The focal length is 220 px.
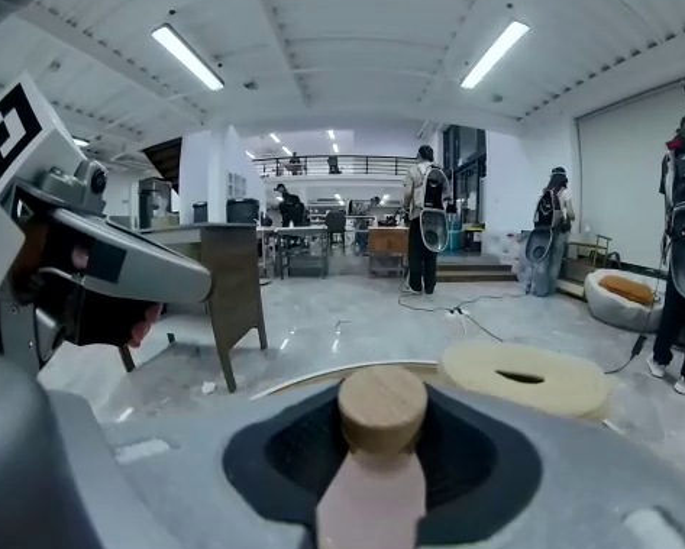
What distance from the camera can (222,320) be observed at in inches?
38.34

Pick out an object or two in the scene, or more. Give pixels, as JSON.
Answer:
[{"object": "round wooden lid", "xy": [380, 409]}]

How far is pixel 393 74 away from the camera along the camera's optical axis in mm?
2393

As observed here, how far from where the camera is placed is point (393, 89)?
2.742 metres

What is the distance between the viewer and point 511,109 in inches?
99.32

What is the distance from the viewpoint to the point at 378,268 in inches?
139.67

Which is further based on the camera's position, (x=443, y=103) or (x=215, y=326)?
(x=443, y=103)

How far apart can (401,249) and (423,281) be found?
3.078 feet

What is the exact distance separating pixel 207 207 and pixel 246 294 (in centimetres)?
334.3

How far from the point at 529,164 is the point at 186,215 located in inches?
260.61

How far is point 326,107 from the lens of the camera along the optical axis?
326.1 centimetres

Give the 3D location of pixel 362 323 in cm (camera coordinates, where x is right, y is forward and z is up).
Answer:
(16.5, 179.7, -41.5)

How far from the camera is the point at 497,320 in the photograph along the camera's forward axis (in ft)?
5.121

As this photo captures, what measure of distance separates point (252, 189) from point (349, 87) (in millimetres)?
4517

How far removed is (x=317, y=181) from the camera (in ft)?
19.886

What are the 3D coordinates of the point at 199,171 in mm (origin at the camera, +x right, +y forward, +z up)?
(-3074, 4046, 2117)

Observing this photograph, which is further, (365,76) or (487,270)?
(487,270)

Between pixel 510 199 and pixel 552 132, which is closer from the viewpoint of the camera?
pixel 552 132
